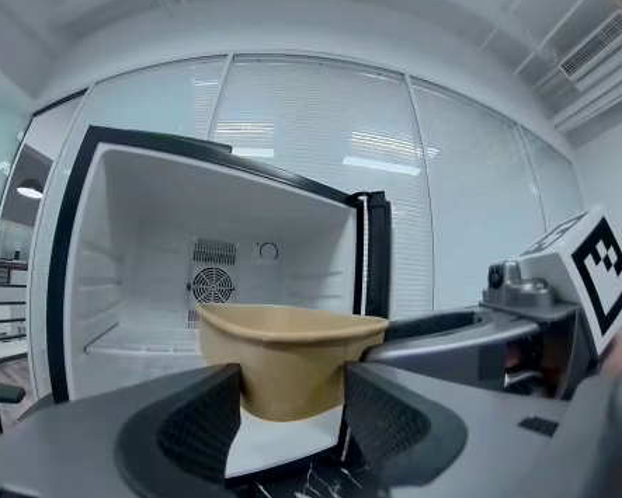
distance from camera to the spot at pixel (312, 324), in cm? 19.9 cm
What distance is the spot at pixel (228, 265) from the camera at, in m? 0.430 m
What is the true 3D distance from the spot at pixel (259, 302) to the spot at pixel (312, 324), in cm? 28.8 cm
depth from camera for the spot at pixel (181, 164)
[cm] 21.9 cm
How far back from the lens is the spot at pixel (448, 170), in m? 1.045 m
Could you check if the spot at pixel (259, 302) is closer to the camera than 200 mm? No
